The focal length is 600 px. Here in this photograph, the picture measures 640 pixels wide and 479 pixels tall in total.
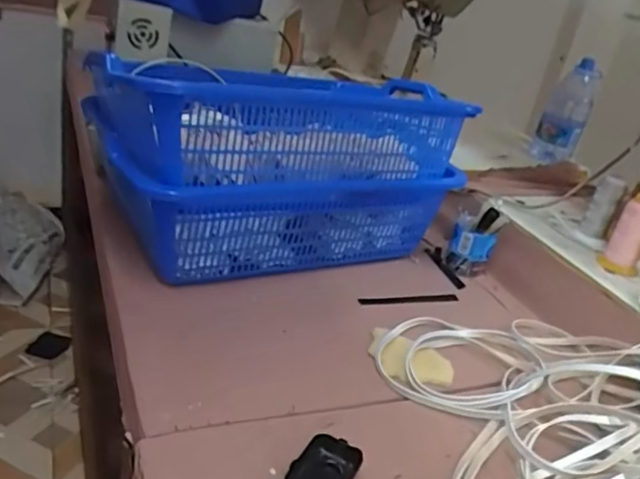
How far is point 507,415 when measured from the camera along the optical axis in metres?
0.669

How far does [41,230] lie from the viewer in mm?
1968

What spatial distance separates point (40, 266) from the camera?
1921mm

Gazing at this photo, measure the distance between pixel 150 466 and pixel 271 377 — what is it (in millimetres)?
181

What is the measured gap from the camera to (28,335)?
1627mm

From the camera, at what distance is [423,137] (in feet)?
2.883

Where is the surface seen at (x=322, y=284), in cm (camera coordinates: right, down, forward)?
(0.4, 6.7, 89.0)

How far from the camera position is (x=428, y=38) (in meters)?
1.606

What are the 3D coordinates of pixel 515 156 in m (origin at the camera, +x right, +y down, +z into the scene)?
(0.453, -0.192, 1.385)

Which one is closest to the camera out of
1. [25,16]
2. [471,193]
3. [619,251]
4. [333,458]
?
[333,458]

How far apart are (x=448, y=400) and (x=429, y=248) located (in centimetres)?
38.0

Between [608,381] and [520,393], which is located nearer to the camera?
[520,393]

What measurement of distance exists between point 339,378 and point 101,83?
0.550 meters

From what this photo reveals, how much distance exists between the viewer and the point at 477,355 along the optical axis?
778 mm

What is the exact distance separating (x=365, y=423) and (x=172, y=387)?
213mm

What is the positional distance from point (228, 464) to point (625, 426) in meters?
0.415

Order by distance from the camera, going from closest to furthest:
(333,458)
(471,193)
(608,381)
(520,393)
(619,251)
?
1. (333,458)
2. (520,393)
3. (608,381)
4. (619,251)
5. (471,193)

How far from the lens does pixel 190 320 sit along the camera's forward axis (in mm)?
763

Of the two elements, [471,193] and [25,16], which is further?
[25,16]

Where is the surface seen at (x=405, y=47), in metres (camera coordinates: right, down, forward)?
(0.246, -0.556, 1.728)

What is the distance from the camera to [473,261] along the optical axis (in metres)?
0.969

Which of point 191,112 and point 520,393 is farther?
point 191,112

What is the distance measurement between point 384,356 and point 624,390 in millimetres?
301
